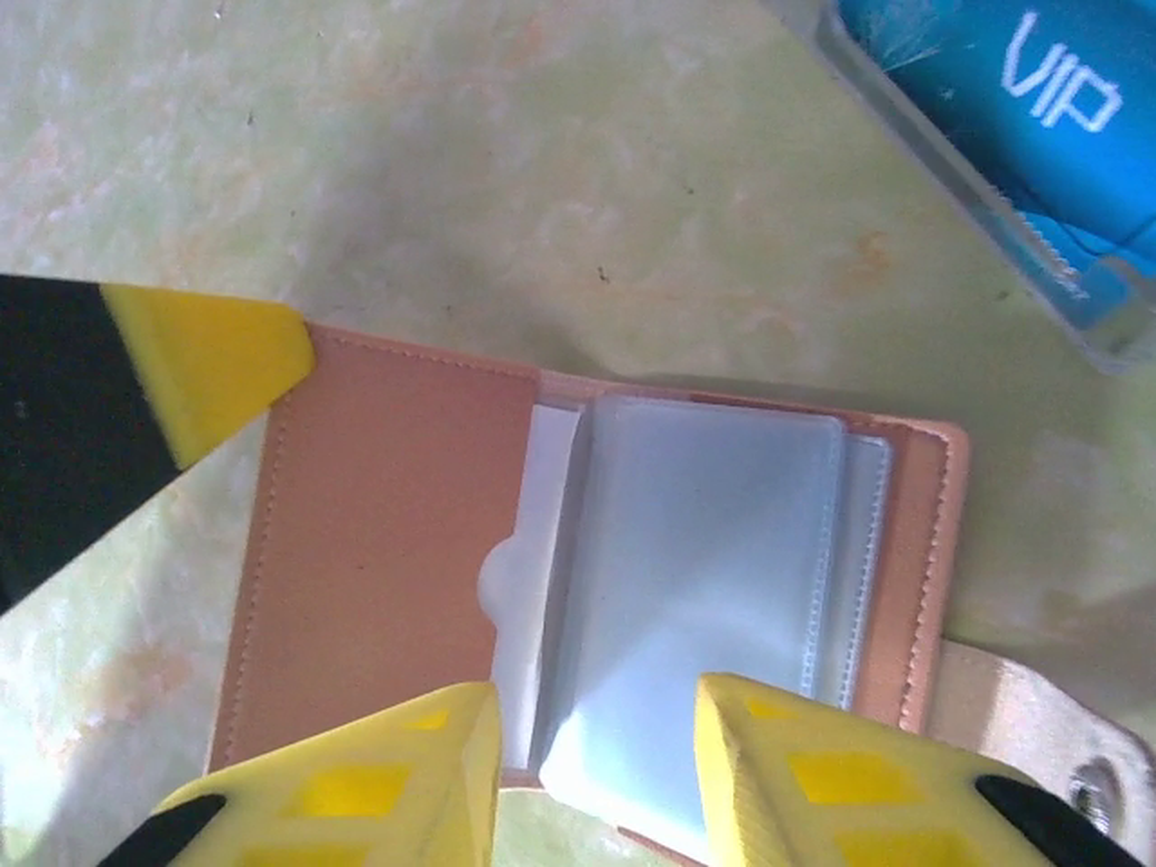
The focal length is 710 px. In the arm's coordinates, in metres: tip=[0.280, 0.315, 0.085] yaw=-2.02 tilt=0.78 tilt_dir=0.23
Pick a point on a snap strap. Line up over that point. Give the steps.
Snap strap: pixel (1030, 741)
Where the gripper would land: (758, 642)
Offset right in the image ≈ 0.047 m
Offset up in the image ≈ -0.016 m
Image right, in the arm's axes = (cos(yaw), sin(yaw)) = (cos(-2.02), sin(-2.02)) = (-0.434, -0.901)
Image up, in the arm's axes = (-sin(yaw), cos(yaw)) = (0.901, -0.434)
Move = offset right · image right + offset up · image up = 0.047 · (-0.434, -0.901) + (-0.016) · (0.901, -0.434) = (-0.035, -0.035) m
Target = tip + move = (0.280, 0.315) + (-0.035, -0.035) = (0.245, 0.280) m
Length of the move = √((-0.035)² + (-0.035)²) = 0.049 m
Already lined up (within 0.02 m)? 0.049 ≥ 0.02, so no
